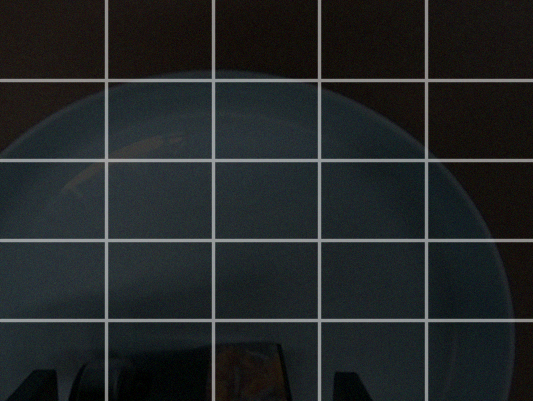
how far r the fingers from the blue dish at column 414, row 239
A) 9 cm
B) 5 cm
A
